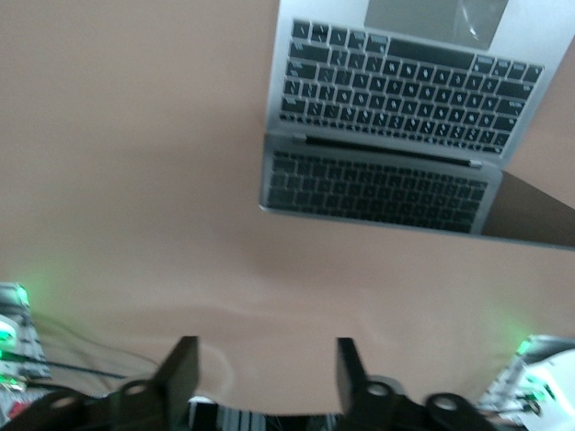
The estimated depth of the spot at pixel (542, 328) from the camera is 23.8 inches.
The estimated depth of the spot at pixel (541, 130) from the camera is 16.4 inches.
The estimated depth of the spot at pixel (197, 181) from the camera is 17.2 inches.
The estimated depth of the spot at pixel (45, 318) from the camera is 21.5 inches.
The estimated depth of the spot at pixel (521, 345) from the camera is 24.7 inches.
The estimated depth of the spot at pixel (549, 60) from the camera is 14.8 inches.
